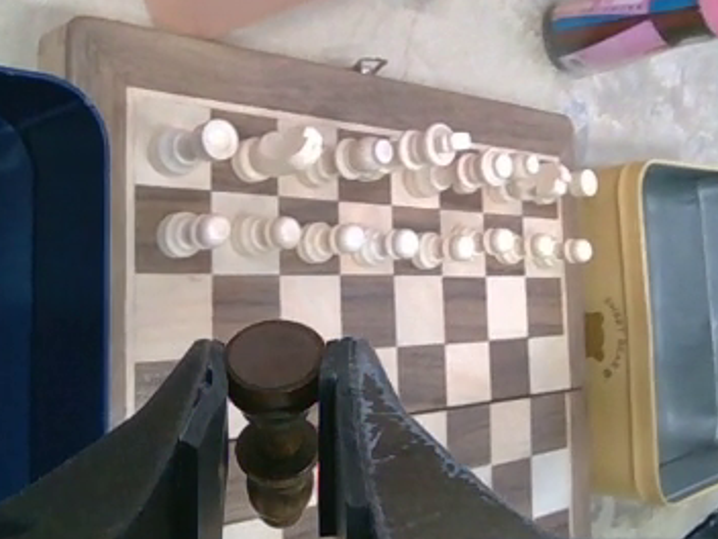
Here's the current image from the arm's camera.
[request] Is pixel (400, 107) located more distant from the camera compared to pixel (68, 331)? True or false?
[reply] True
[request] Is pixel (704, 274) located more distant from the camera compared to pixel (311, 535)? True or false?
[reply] True
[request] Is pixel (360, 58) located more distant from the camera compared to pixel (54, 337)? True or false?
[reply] True
